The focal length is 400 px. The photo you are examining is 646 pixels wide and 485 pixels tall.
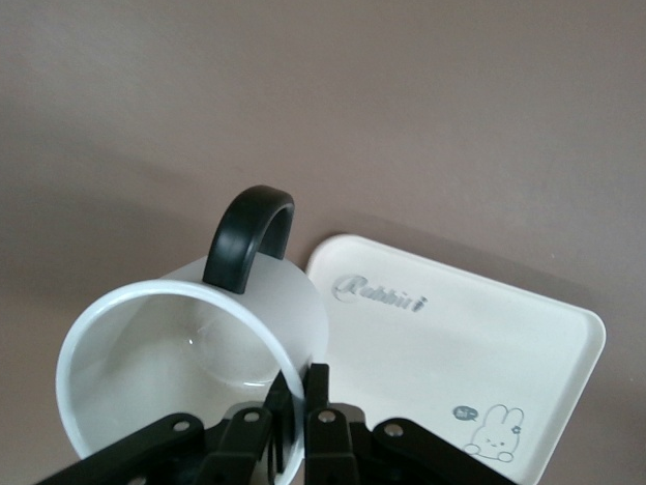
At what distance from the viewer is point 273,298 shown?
0.155 meters

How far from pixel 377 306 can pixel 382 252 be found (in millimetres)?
50

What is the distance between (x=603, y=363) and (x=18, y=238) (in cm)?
56.0

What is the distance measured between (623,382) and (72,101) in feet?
1.910

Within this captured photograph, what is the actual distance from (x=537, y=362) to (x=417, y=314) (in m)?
0.139

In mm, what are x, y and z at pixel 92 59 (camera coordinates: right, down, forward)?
(-177, -141, 310)

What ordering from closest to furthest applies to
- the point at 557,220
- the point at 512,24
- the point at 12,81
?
the point at 12,81
the point at 512,24
the point at 557,220

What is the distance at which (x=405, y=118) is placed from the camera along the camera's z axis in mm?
342

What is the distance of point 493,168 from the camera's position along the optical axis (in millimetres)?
358

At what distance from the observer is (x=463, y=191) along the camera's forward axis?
359mm

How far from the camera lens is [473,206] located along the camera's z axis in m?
0.362

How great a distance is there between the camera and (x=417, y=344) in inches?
14.87

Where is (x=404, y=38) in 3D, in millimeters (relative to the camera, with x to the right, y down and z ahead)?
(67, -167, 330)

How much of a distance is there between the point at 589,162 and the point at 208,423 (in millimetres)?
384

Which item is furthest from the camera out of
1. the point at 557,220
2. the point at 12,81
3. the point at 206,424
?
the point at 557,220

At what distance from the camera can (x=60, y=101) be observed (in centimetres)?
31.3

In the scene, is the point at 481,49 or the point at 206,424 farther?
the point at 481,49

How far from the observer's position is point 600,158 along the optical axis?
0.366 metres

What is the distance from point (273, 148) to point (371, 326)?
7.12 inches

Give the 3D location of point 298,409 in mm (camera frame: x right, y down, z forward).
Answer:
(-8, 58, 138)

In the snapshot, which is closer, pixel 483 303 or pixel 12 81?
pixel 12 81

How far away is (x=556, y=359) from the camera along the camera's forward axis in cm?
39.7
